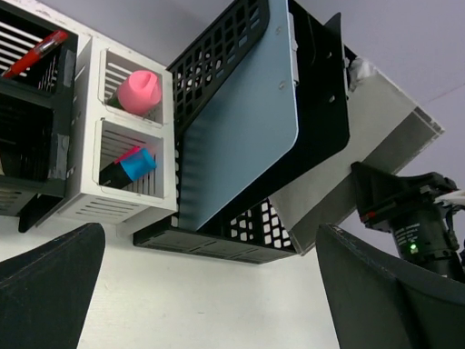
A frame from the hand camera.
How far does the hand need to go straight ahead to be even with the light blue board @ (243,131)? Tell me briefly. Approximately 20.8 centimeters.
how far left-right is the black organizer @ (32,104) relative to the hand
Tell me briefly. Should be 16.6 centimeters to the left.
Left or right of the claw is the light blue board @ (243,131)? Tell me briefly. Right.
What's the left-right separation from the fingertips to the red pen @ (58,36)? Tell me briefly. Approximately 15.9 centimeters to the left.
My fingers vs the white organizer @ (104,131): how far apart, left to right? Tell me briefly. Approximately 12.1 centimeters to the left.
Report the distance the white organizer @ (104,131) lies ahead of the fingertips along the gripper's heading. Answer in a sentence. The white organizer @ (104,131) is 20.8 centimeters ahead.
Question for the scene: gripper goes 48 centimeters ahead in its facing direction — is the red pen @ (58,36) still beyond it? no
